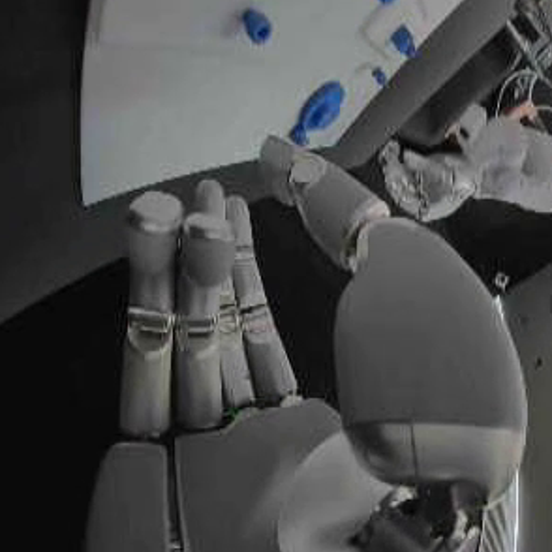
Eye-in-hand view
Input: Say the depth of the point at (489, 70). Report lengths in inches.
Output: About 32.0 inches
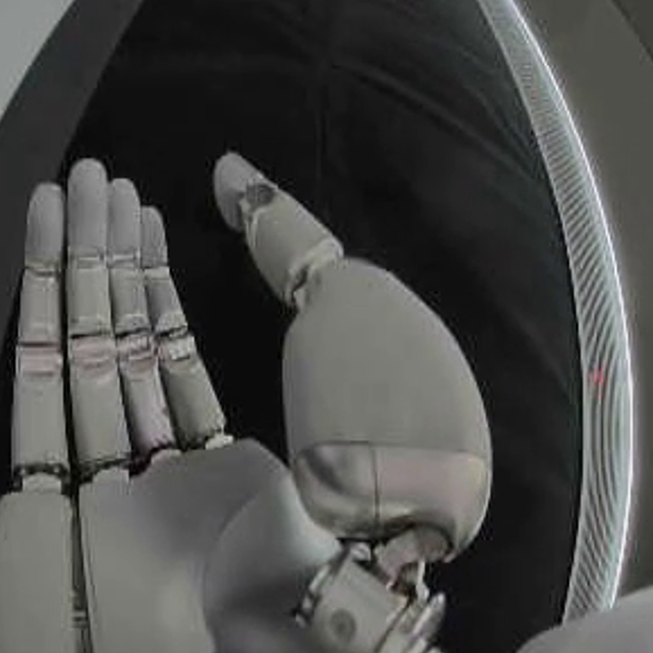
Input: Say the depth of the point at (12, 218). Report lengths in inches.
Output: About 6.5 inches
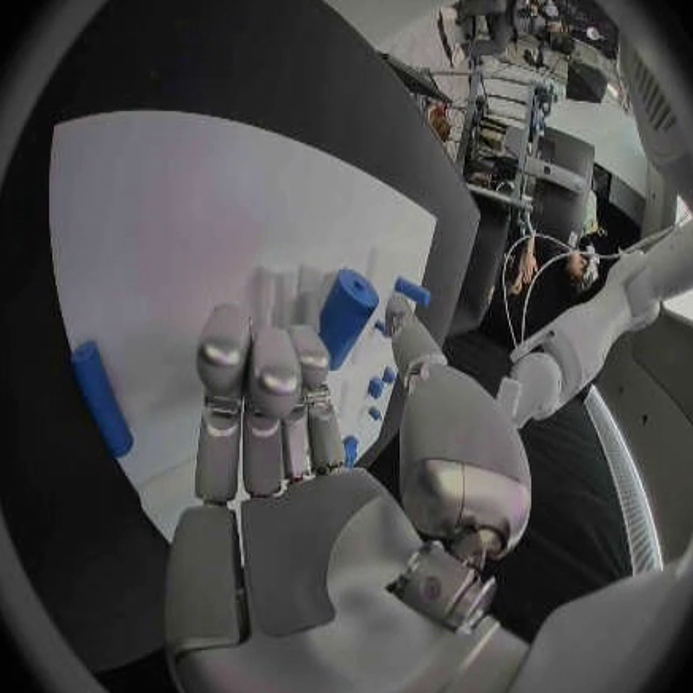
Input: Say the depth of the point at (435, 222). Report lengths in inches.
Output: About 12.1 inches
